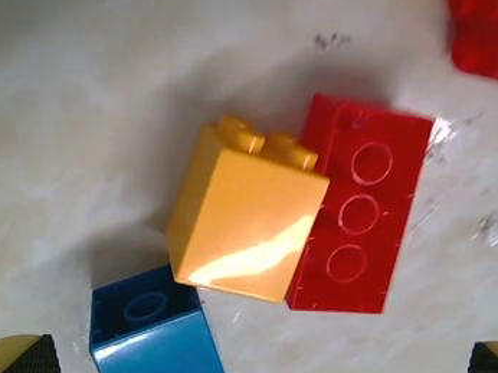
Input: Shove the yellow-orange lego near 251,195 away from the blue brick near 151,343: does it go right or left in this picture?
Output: Right.
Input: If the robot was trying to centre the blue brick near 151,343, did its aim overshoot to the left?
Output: No.
